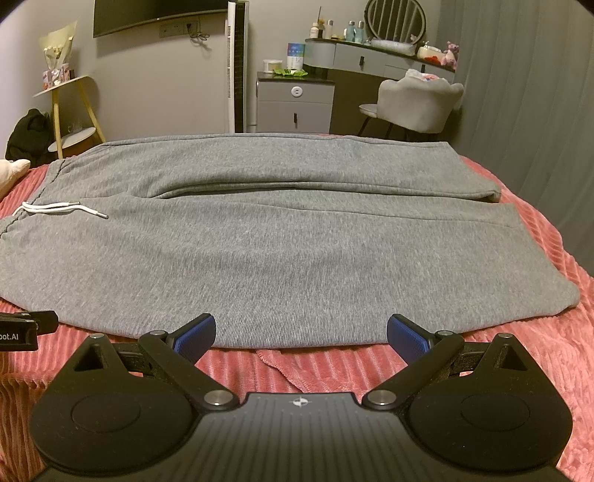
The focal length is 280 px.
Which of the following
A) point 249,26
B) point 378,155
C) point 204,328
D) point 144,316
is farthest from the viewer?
point 249,26

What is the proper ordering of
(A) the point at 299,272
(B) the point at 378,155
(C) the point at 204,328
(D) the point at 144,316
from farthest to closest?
(B) the point at 378,155
(A) the point at 299,272
(D) the point at 144,316
(C) the point at 204,328

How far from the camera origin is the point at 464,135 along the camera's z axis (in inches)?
55.52

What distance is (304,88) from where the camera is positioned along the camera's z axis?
1.36m

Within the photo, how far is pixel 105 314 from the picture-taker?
0.607 feet

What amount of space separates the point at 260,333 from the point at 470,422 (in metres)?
0.16

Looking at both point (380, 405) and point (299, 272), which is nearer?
point (380, 405)

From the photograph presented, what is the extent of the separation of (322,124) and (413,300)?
1.52 metres

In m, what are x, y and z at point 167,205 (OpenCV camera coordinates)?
(-0.148, -0.055, 0.291)

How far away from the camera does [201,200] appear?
0.31 meters

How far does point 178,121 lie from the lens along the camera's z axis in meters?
1.76

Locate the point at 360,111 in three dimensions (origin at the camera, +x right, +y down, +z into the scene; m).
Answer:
(0.382, -0.878, 1.529)

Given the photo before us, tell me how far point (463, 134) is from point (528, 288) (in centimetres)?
161.3

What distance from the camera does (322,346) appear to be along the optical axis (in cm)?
18.5

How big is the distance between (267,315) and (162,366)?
0.13m

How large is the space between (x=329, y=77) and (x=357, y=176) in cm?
136.5

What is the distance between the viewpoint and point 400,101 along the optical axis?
1.25 metres

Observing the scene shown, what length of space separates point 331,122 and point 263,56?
0.66 metres

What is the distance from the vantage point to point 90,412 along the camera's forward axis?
4.2 cm

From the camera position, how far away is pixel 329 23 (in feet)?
4.47

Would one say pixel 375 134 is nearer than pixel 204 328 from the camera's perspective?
No

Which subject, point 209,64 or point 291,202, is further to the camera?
point 209,64

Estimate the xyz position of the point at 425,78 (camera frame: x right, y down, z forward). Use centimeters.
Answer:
(70.0, -96.4, 119.5)
